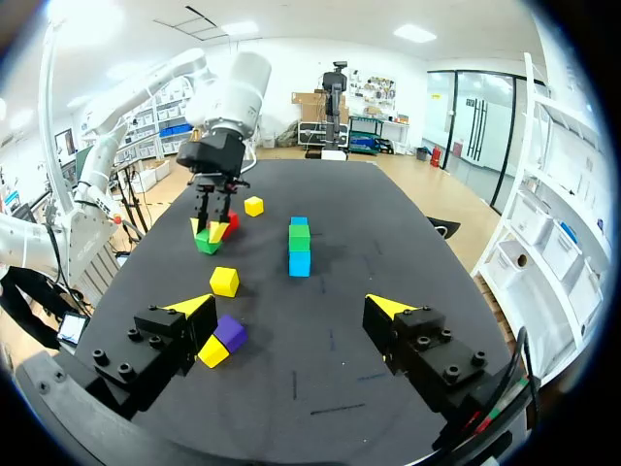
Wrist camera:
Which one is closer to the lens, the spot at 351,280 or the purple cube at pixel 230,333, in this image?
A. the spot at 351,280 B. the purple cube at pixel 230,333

B.

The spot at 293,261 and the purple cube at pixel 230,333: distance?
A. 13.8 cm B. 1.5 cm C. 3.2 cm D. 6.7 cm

A.

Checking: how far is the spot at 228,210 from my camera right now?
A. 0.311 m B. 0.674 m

A.

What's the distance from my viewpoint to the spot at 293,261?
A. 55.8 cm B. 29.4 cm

B.

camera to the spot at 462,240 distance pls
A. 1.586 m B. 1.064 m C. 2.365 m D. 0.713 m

A.

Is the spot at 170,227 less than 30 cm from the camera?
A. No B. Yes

A.

